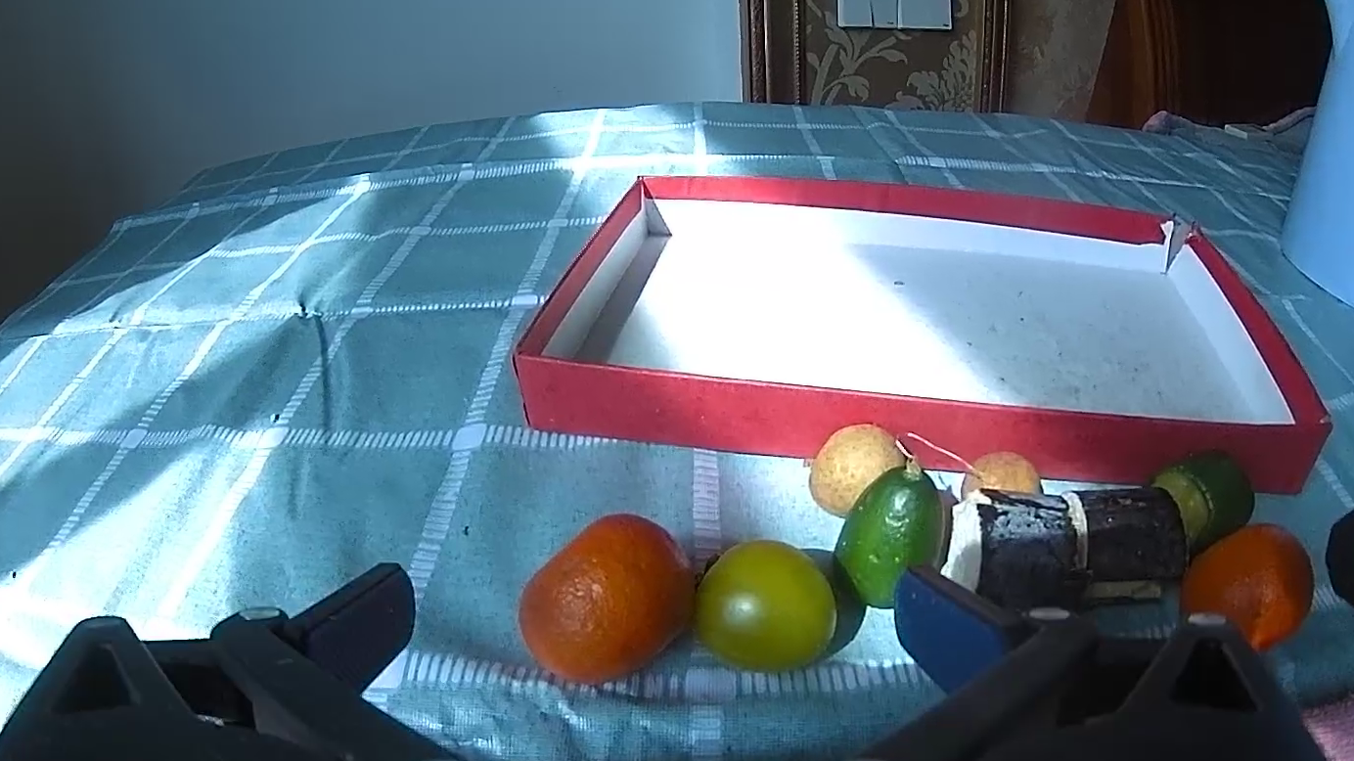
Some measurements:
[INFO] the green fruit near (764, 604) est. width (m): 0.036
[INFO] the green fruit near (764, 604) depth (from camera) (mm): 170
